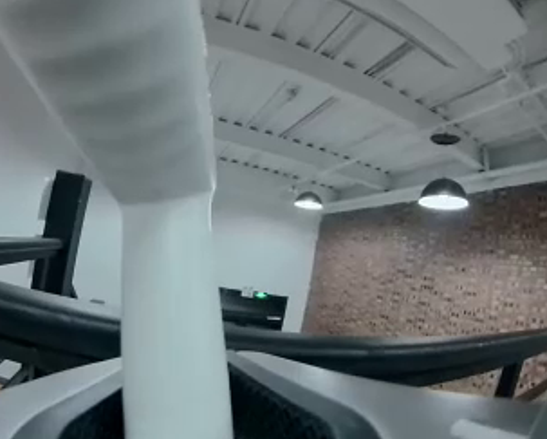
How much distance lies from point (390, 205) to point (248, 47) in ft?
13.421

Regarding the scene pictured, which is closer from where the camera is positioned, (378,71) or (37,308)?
(37,308)

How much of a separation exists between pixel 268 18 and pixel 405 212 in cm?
398.0

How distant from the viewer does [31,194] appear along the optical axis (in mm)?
2630

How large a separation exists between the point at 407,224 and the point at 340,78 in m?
3.185

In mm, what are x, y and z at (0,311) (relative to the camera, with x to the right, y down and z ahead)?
(-267, 98, 176)

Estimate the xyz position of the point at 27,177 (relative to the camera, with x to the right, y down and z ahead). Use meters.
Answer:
(-2.981, -0.558, 2.456)

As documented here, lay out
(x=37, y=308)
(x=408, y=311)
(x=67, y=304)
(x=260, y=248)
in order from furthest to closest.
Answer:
(x=260, y=248), (x=408, y=311), (x=67, y=304), (x=37, y=308)

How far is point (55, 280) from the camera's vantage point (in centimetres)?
97.9

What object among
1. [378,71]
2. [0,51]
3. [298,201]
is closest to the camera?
[0,51]

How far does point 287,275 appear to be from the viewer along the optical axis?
6.429 meters

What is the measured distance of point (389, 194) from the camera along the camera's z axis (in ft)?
16.829

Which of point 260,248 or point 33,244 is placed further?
point 260,248

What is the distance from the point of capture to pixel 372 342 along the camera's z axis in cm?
39.6

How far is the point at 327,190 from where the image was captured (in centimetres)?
682.2

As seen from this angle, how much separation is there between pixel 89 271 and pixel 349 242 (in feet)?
17.711

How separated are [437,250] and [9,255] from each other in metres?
4.974

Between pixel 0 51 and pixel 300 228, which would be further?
pixel 300 228

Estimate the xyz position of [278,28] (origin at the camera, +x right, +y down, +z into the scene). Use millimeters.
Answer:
(140, -1678, 2199)

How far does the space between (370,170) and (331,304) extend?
9.631ft

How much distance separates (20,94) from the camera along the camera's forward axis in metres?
1.866

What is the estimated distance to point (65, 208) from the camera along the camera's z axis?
104.0 cm

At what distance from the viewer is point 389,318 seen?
4714 millimetres
